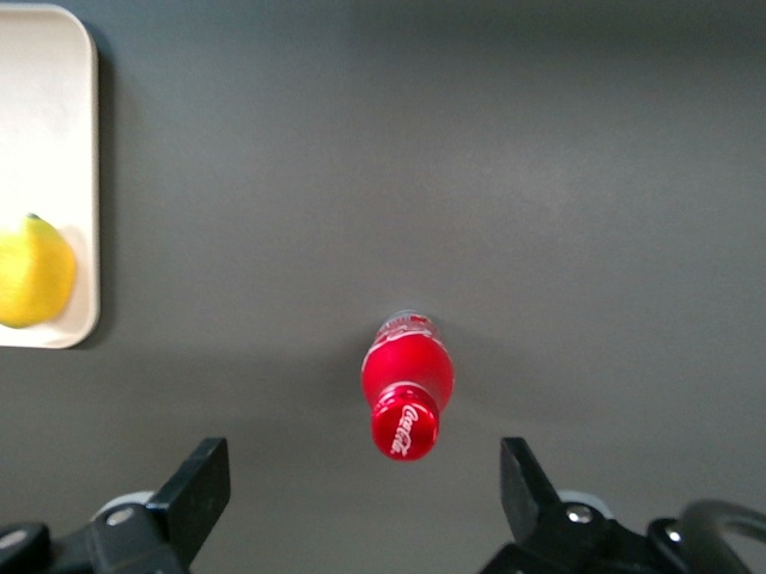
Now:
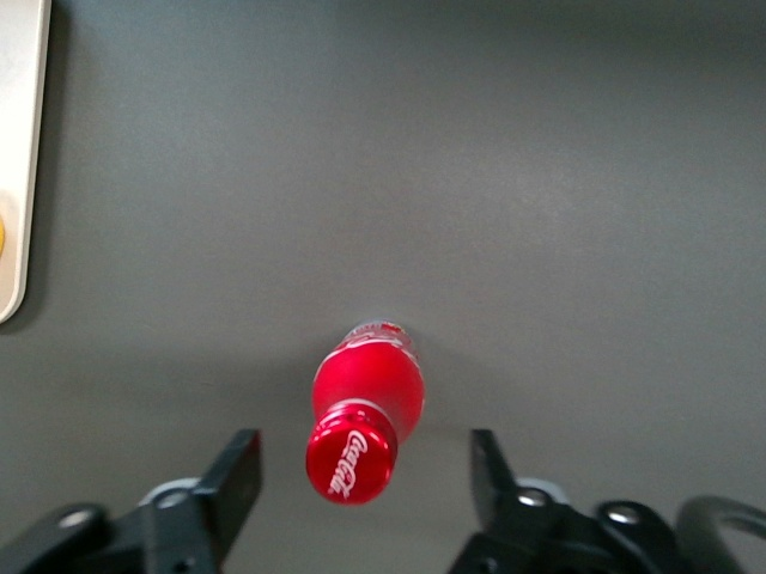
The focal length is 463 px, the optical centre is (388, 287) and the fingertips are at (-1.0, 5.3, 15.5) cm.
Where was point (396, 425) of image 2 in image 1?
[436, 399]
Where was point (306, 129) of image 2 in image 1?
[329, 148]
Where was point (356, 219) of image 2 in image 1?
[379, 224]
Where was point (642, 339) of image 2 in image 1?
[642, 312]
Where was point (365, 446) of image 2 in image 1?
[416, 416]
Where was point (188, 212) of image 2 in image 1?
[230, 230]
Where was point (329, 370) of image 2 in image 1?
[375, 360]
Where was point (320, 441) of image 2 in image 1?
[381, 415]
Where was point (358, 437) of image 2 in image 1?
[410, 410]
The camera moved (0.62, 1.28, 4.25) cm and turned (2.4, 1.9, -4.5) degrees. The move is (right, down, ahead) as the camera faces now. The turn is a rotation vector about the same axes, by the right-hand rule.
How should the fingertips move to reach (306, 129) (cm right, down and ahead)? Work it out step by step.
Match in image 1: (329, 148)
Lens distortion: small
Without the rotation = (329, 148) rotated by (-2.4, -1.9, 4.5) degrees = (324, 164)
Disparity in y = 164 - 129 = 35 px
Pixels from centre = 164 - 287 = -123 px
Depth = (focal length * move down - pixels from centre * move ahead) / disparity = (463 * 1.28 - (-123) * 4.25) / 35 = (592.64 - (-522.75)) / 35 = 1115.39 / 35 = 31.9 cm
Right of the camera = (x - centre x) * depth / focal length = (306 - 388) * 31.9 / 463 = -5.6 cm
Down from the camera = (y - centre y) * depth / focal length = (129 - 287) * 31.9 / 463 = -10.9 cm
Offset = (right, down, depth) - fingertips = (-5.6, -10.9, 31.9) - (-1.0, 5.3, 15.5) = (-4.6, -16.2, 16.4) cm
Between the fingers? no
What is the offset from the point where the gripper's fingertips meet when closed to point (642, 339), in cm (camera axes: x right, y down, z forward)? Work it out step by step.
Match in image 1: (642, 312)
Lens distortion: small
Without the rotation = (642, 312) rotated by (-2.4, -1.9, 4.5) degrees = (620, 350)
Disparity in x = 620 - 642 = -22 px
Pixels from centre = 620 - 388 = 232 px
Depth = (focal length * move right - pixels from centre * move ahead) / disparity = (463 * 0.62 - 232 * 4.25) / (-22) = (287.06 - 986) / (-22) = -698.94 / (-22) = 31.8 cm
Right of the camera ~ 17.6 cm
Down from the camera ~ 3.6 cm
Offset = (right, down, depth) - fingertips = (17.6, 3.6, 31.8) - (-1.0, 5.3, 15.5) = (18.6, -1.7, 16.3) cm
Between the fingers? no
